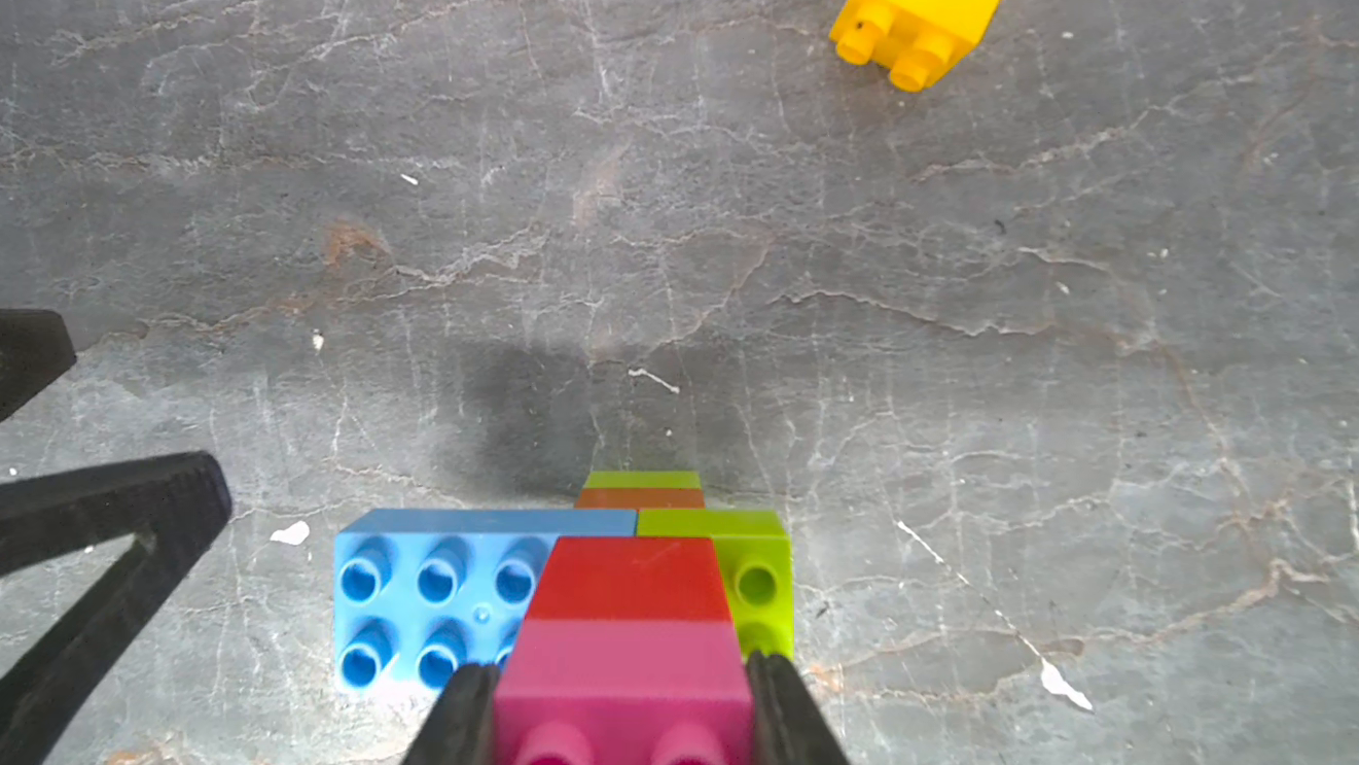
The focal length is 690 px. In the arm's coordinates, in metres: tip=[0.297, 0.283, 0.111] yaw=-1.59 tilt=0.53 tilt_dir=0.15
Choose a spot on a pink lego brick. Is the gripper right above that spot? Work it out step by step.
Pink lego brick: at (622, 700)
Spot straight below the gripper: (624, 695)
Error right in the image ≈ 0.001 m
Error up in the image ≈ 0.006 m
Image right, in the arm's axes = (cos(yaw), sin(yaw)) = (cos(-1.59), sin(-1.59)) = (-0.019, -1.000)
Image up, in the arm's axes = (-sin(yaw), cos(yaw)) = (1.000, -0.019)
Move = error right * image right + error up * image up = 0.001 * (-0.019, -1.000) + 0.006 * (1.000, -0.019) = (0.006, -0.001) m
New position = tip + move = (0.297, 0.283) + (0.006, -0.001) = (0.303, 0.282) m
Length of the move = sqrt(0.006^2 + (-0.001)^2) = 0.006 m
Lined up (within 0.02 m)? 0.006 < 0.02, so yes
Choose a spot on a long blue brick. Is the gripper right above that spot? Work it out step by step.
Long blue brick: at (437, 576)
Spot straight below the gripper: (624, 695)
Error right in the image ≈ -0.044 m
Error up in the image ≈ 0.000 m
Image right, in the arm's axes = (cos(yaw), sin(yaw)) = (cos(-1.59), sin(-1.59)) = (-0.019, -1.000)
Image up, in the arm's axes = (-sin(yaw), cos(yaw)) = (1.000, -0.019)
Move = error right * image right + error up * image up = -0.044 * (-0.019, -1.000) + 0.000 * (1.000, -0.019) = (0.001, 0.044) m
New position = tip + move = (0.297, 0.283) + (0.001, 0.044) = (0.298, 0.327) m
Length of the move = sqrt(0.001^2 + 0.044^2) = 0.044 m
Lined up (within 0.02 m)? 0.044 >= 0.02, so no
